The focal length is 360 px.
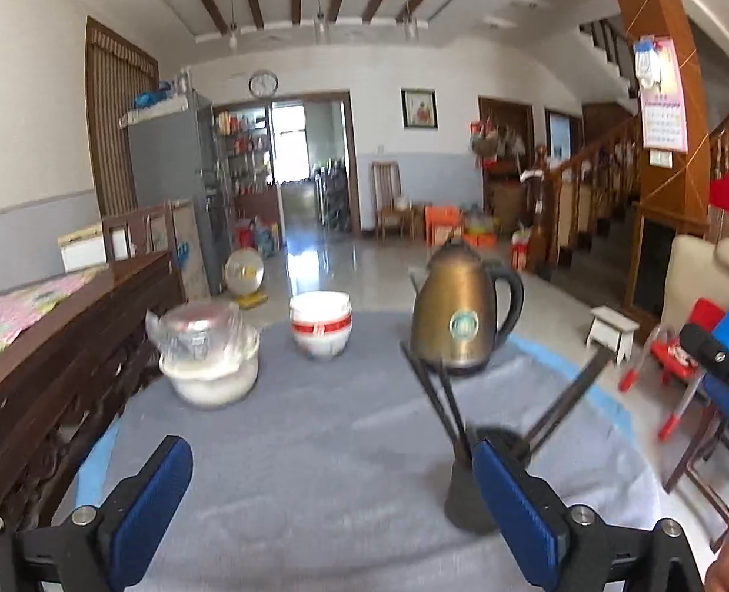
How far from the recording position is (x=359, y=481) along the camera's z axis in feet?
1.332

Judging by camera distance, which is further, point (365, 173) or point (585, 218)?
point (365, 173)

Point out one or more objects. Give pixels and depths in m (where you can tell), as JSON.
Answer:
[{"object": "holder", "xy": [472, 494]}, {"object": "grey-clothed table", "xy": [307, 465], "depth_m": 0.433}]

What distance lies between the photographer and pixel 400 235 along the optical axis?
4644 millimetres

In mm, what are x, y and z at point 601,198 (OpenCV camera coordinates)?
(2364, -1033, 2956)

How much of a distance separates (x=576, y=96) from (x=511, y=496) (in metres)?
6.714

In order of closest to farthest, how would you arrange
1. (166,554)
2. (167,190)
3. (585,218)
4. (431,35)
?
(166,554), (167,190), (585,218), (431,35)

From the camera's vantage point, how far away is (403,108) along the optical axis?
4.372 metres

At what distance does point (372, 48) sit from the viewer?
3980mm

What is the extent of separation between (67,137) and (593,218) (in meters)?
4.307

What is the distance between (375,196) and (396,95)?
146.6 centimetres

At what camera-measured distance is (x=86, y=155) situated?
5.823ft

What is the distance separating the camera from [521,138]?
4.793 metres

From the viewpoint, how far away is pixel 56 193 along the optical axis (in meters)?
1.459

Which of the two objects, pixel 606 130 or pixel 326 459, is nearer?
pixel 326 459

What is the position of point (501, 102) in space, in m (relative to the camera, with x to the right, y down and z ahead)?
(2.046, -2.887, 4.538)

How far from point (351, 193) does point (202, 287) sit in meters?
2.728

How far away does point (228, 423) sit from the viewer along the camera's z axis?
513mm
